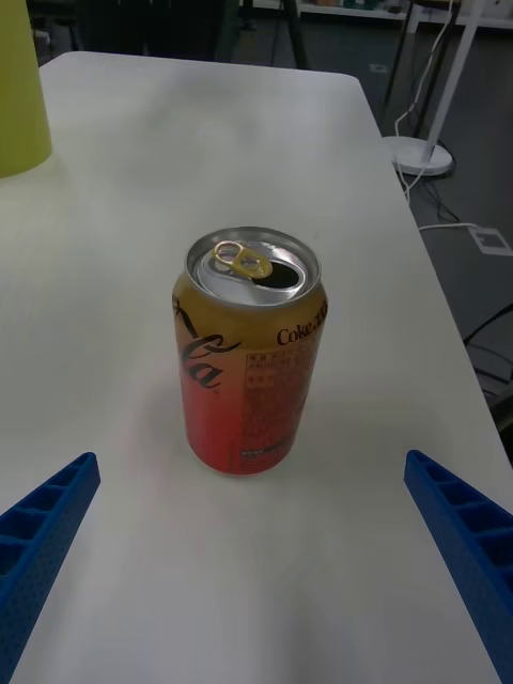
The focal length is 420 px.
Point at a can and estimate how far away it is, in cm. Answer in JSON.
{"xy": [248, 326], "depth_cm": 15.5}
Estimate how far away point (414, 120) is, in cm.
282.7
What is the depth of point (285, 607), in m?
0.191
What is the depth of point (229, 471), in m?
0.230
